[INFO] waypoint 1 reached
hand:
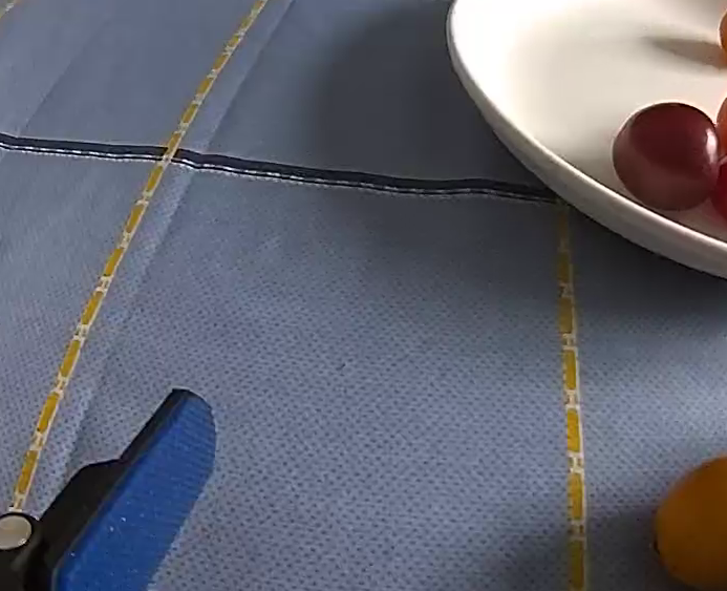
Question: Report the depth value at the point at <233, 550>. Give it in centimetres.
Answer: 16.1 cm

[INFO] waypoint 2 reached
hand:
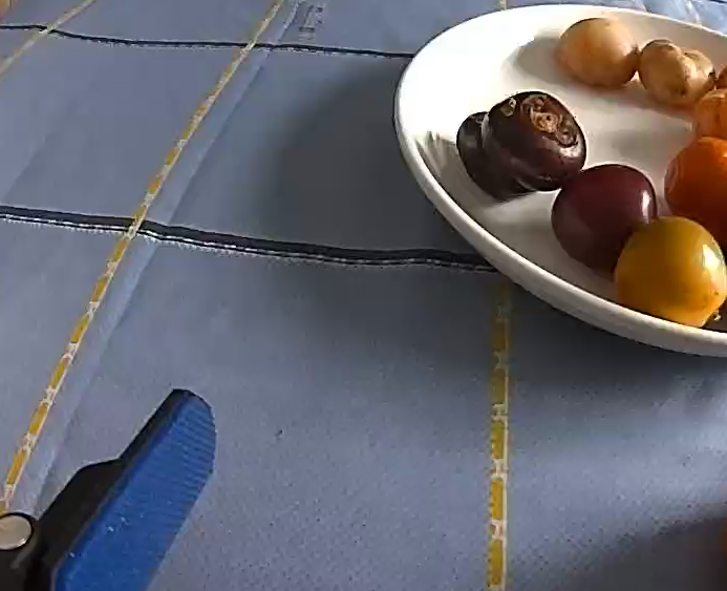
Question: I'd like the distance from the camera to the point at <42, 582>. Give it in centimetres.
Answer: 7.1 cm

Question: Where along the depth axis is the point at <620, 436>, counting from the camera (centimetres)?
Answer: 20.0 cm

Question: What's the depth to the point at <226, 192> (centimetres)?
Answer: 28.7 cm

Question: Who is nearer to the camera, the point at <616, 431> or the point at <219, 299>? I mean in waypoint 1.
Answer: the point at <616, 431>

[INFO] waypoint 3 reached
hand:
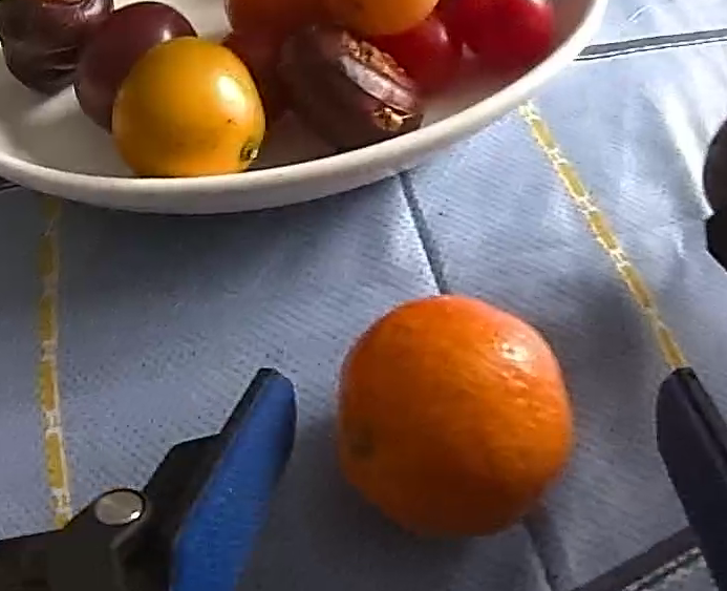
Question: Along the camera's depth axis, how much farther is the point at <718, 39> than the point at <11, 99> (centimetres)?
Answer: 3.0 cm

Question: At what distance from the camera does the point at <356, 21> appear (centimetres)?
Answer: 16.2 cm

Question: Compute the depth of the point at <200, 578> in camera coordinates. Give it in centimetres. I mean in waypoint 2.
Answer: 17.5 cm

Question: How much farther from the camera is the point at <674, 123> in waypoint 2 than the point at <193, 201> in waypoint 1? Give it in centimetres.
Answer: 6.8 cm

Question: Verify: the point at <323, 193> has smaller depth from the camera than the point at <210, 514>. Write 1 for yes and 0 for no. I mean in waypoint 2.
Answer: 0

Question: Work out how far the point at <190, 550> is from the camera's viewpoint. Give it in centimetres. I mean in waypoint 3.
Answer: 7.5 cm

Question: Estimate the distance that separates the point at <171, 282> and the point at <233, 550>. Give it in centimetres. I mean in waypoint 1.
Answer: 9.5 cm

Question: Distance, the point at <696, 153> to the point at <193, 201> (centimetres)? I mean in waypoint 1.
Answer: 18.6 cm

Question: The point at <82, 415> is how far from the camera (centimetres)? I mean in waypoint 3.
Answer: 15.2 cm

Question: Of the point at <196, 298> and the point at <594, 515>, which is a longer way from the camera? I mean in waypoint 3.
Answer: the point at <196, 298>

